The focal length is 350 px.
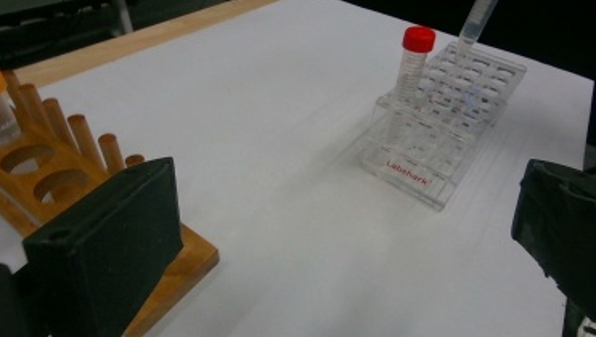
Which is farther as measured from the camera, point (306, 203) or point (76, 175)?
point (306, 203)

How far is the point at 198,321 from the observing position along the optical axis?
211mm

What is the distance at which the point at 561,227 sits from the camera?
2.80 inches

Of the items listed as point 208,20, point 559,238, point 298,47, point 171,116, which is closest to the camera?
point 559,238

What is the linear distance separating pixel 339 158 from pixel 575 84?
1.251 feet

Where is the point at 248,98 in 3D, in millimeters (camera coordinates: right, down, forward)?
(-54, -77, 384)

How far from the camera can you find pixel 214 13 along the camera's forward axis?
59.9 cm

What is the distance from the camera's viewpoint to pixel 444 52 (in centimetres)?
33.3

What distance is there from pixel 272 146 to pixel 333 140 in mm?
60

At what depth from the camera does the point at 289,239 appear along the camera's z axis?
256 millimetres

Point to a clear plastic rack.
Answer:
(442, 138)

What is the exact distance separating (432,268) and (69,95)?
384 millimetres

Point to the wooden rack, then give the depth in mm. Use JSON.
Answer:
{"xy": [45, 166], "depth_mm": 177}

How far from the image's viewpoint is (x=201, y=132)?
33.9 cm

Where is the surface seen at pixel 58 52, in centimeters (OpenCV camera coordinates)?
(-110.9, -54.1, 164.2)

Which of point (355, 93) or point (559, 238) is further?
point (355, 93)

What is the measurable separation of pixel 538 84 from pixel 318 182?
363mm

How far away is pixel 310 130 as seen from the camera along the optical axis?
350mm

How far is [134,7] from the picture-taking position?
211.6cm
